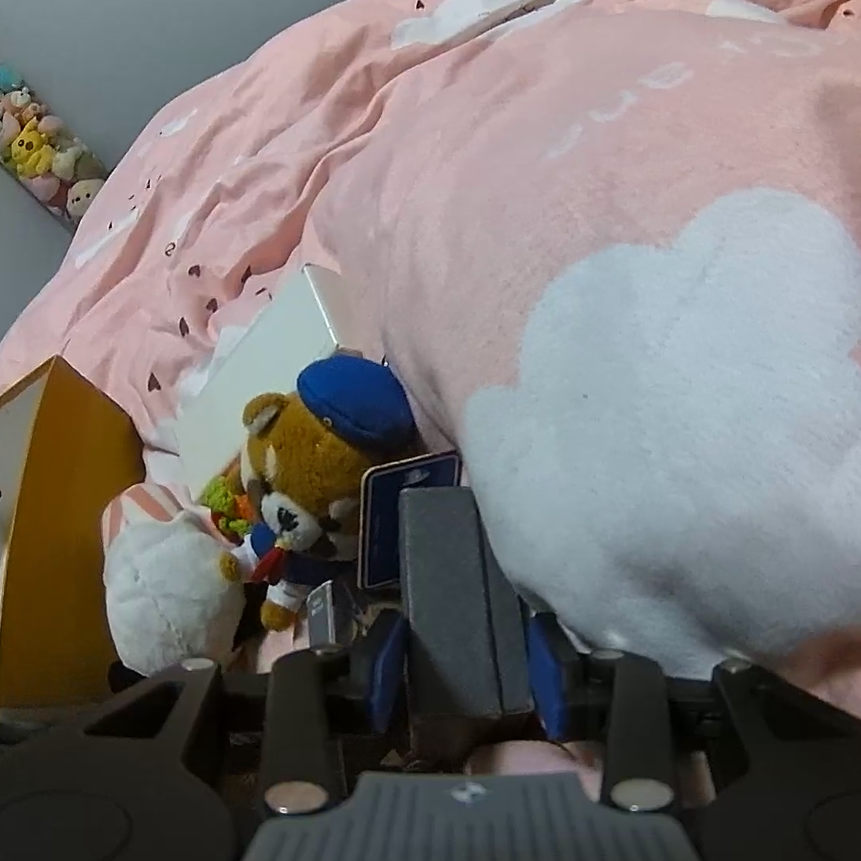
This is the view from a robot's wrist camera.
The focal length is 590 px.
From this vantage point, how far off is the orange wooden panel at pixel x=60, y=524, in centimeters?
28.3 cm
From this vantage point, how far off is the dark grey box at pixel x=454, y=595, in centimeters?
13.1 cm
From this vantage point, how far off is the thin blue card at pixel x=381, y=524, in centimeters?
17.9 cm
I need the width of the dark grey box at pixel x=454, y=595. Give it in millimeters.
25 mm
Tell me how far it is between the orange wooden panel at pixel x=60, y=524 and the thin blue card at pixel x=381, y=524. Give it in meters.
0.237 m
